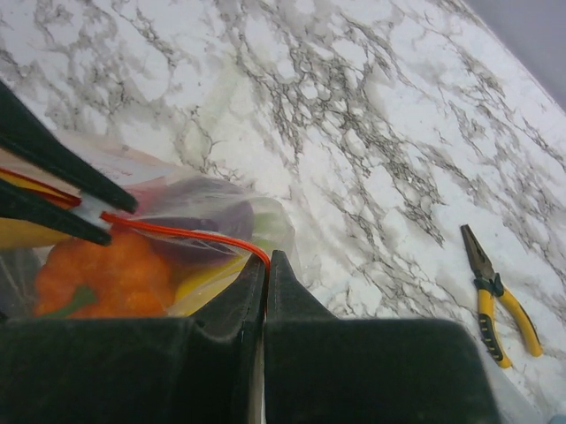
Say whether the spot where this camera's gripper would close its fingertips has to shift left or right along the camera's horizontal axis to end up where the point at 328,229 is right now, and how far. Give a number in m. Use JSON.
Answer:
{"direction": "right", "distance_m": 0.055}

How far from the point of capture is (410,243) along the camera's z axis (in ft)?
1.346

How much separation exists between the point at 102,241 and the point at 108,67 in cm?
36.9

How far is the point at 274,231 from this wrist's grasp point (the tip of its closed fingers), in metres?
0.227

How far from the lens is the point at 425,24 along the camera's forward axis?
537mm

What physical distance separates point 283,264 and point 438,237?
0.350m

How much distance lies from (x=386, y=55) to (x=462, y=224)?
0.868 ft

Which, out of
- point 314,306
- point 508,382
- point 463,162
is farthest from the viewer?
point 463,162

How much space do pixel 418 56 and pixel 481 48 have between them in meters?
0.121

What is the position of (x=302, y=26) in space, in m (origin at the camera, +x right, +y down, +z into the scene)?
(0.025, -0.266, 0.487)

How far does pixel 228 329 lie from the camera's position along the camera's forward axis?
0.070 metres

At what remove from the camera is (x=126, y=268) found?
21.3cm

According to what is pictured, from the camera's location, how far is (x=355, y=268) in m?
0.388

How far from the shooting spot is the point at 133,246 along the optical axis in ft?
0.712

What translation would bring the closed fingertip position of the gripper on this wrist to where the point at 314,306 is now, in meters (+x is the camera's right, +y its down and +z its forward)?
(0.013, 0.003, -0.062)

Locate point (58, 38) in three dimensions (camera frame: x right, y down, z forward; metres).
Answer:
(-0.271, -0.210, 0.410)

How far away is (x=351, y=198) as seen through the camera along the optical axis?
0.415m

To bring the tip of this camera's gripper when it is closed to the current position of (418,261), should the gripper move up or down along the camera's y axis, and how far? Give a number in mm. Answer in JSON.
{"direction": "down", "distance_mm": 37}

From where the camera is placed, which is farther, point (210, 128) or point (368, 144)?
point (368, 144)

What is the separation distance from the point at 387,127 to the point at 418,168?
67mm

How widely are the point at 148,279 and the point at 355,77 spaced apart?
0.390 m

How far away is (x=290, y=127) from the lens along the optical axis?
430 mm

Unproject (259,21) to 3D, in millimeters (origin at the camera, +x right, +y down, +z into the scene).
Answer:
(-36, -265, 475)

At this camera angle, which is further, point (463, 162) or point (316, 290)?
point (463, 162)

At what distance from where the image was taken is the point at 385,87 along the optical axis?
479mm

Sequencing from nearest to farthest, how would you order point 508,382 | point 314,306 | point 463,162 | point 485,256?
point 314,306, point 508,382, point 485,256, point 463,162
